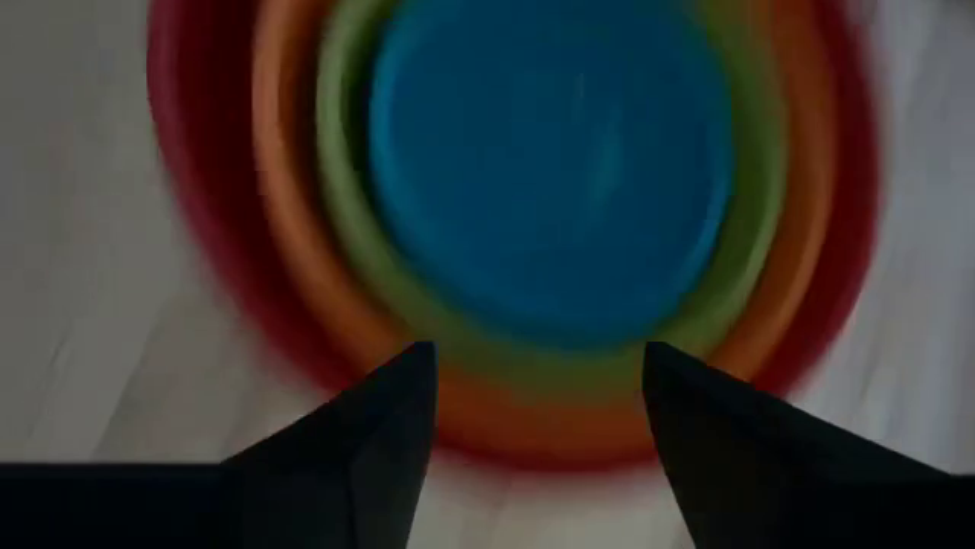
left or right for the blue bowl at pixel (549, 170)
Right.
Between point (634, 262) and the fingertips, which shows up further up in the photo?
Point (634, 262).
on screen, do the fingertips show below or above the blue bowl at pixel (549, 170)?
Below.
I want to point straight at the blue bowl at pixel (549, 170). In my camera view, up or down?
Up.
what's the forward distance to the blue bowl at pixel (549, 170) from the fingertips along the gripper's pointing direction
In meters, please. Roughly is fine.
0.10 metres.
